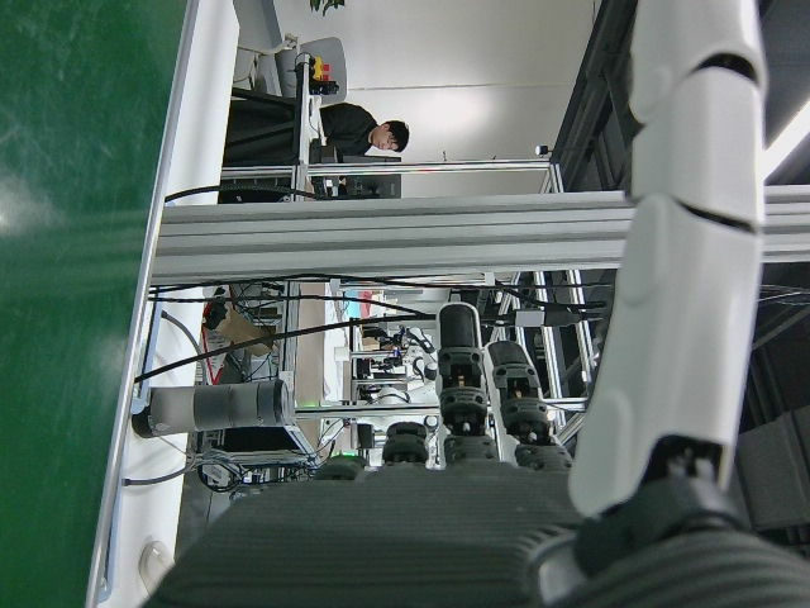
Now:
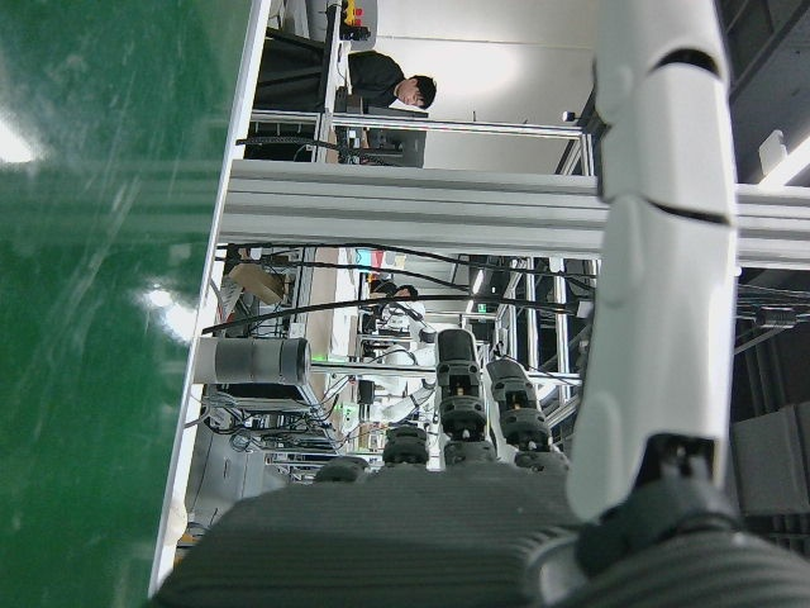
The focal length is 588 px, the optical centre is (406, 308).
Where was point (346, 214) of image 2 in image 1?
[287, 248]
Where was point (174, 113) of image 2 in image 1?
[88, 159]
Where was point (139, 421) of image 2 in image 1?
[65, 433]
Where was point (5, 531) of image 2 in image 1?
out of view
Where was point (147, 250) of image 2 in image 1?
[64, 278]
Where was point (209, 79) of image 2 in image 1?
[128, 129]
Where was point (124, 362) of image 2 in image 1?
[44, 378]
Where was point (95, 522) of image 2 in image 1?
[18, 520]
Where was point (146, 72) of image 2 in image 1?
[54, 125]
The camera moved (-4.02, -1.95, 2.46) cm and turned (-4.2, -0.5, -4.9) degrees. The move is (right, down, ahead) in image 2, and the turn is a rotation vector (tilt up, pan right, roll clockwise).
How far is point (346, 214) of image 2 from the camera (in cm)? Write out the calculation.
In image 1: (287, 248)
Lens distortion: small
Corrected for the turn = (287, 248) rotated by (4.2, 0.5, 4.9) degrees = (299, 194)
Shift in x = 299 - 346 = -47 px
Pixels from centre = 299 - 406 = -107 px
Depth = (focal length × move right - pixels from centre × move ahead) / shift = (588 × (-4.02) - (-107) × 2.46) / (-47) = (-2363.76 - (-263.22)) / (-47) = -2100.54 / (-47) = 44.7 cm
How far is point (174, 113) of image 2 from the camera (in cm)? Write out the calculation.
In image 1: (88, 159)
Lens distortion: small
Corrected for the turn = (88, 159) rotated by (4.2, 0.5, 4.9) degrees = (103, 86)
Shift in x = 103 - 174 = -71 px
Pixels from centre = 103 - 406 = -303 px
Depth = (focal length × move right - pixels from centre × move ahead) / shift = (588 × (-4.02) - (-303) × 2.46) / (-71) = (-2363.76 - (-745.38)) / (-71) = -1618.38 / (-71) = 22.8 cm
